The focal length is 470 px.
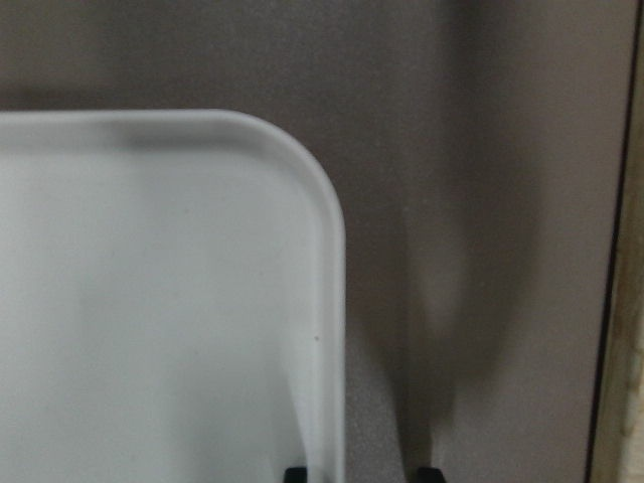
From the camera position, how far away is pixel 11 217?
135mm

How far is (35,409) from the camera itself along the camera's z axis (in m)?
0.144

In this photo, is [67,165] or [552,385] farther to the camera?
[552,385]

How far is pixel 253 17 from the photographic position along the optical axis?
0.425ft

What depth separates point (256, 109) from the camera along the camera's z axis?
0.438ft

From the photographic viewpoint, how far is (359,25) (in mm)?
132

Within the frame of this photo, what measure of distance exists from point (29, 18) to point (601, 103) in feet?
0.541

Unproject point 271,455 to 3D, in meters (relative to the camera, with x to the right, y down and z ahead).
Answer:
(-0.017, 0.070, 0.150)

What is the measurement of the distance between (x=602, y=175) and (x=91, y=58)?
0.154m

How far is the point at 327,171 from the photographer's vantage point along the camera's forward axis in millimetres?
138

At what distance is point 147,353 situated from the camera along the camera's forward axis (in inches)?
5.64

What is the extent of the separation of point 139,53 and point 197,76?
17 millimetres

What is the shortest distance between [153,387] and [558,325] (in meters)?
0.130

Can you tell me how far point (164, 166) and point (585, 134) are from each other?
125 millimetres

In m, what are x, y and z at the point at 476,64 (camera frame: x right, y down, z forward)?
(0.045, -0.051, 0.135)

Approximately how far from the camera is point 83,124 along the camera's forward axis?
0.428ft

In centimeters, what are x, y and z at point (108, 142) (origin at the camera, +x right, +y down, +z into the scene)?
(-6.1, -2.8, 13.2)

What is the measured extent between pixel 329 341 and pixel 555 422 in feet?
0.269

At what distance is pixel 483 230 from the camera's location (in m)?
0.143
